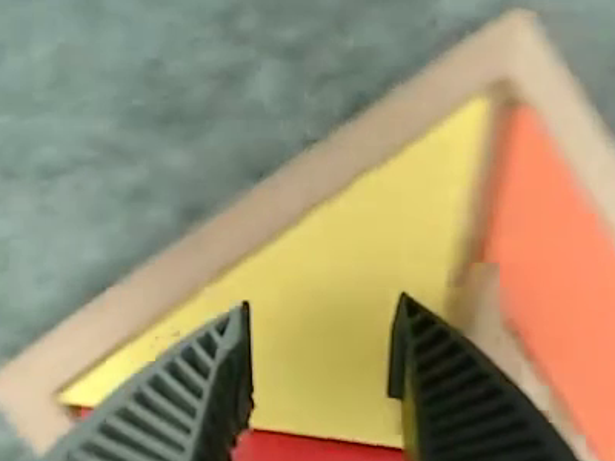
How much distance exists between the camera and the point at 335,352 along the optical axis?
0.429 ft

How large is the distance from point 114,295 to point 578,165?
0.297ft

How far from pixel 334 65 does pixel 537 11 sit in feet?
0.137

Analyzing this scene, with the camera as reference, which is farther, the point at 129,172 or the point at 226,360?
the point at 129,172

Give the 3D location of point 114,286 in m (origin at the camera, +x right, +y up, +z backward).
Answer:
(-0.036, -0.010, -0.129)

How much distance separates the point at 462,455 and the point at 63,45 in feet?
0.335

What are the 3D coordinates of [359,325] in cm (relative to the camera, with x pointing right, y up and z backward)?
(1.0, -1.8, -13.1)

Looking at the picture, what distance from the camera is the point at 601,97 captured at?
0.139m

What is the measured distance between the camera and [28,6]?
13.3cm

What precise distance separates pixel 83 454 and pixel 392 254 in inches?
2.57

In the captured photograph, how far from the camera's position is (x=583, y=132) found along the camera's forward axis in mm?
131

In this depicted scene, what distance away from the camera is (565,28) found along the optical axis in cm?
13.8

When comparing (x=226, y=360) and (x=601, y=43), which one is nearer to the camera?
(x=226, y=360)

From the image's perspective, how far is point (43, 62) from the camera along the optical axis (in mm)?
134

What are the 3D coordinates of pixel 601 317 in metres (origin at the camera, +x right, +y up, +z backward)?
(0.057, -0.017, -0.133)

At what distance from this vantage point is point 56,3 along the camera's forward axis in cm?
13.3

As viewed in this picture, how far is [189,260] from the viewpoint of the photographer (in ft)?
0.423

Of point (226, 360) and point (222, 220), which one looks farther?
point (222, 220)

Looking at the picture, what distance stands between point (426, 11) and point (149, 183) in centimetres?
6.4

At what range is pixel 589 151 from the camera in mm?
131
